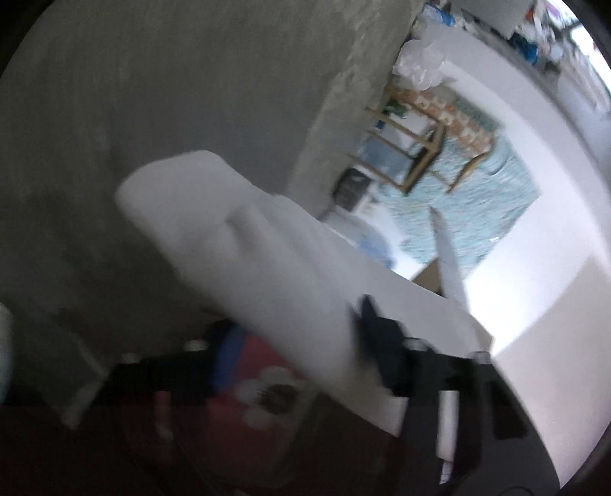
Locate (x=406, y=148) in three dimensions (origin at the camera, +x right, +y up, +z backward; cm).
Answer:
(72.9, 69.1, -148.9)

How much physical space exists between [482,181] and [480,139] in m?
0.426

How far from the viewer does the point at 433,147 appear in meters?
0.924

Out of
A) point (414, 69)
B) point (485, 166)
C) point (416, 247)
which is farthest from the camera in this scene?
point (416, 247)

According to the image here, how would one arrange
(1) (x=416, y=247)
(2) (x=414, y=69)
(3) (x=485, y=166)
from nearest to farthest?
1. (2) (x=414, y=69)
2. (3) (x=485, y=166)
3. (1) (x=416, y=247)

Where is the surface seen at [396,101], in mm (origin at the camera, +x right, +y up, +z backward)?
(591, 926, -1236)

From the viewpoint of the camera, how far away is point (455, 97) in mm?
1183

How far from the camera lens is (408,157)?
52.79 inches

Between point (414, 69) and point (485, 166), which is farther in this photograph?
point (485, 166)

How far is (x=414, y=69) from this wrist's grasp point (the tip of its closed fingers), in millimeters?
1261

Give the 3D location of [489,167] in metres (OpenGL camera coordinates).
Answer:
(1.421, 0.585, -1.324)

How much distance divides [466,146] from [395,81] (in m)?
0.736

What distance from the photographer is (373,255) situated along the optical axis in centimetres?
200.3

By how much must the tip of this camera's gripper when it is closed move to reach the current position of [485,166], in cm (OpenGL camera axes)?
(133.5, 60.7, -115.5)

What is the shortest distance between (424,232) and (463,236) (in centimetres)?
37.6

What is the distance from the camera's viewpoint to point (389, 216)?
1.930 meters

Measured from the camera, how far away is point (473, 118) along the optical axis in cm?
117.4

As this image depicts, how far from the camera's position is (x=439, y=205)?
1.728 meters

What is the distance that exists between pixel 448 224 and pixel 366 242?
2.552ft

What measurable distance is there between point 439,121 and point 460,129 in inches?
13.08

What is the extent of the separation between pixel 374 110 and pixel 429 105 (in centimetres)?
65.9

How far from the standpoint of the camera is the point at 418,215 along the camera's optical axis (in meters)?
1.828

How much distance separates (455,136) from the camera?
129.8 centimetres
